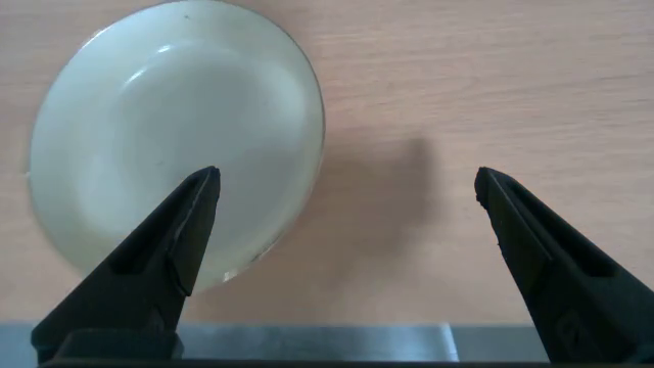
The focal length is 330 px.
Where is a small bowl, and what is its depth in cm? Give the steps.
Location: (174, 143)
Endpoints: (35, 124), (321, 161)
Span in pixels = √((321 - 35)² + (161 - 124)²) = 288 px
True span ≈ 15.6 cm
Depth = focal length × true span / span in pixels = 330 × 15.6 / 288 = 17.9 cm
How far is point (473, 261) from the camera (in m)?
0.160
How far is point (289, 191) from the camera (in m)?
0.173
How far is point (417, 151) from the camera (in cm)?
17.6
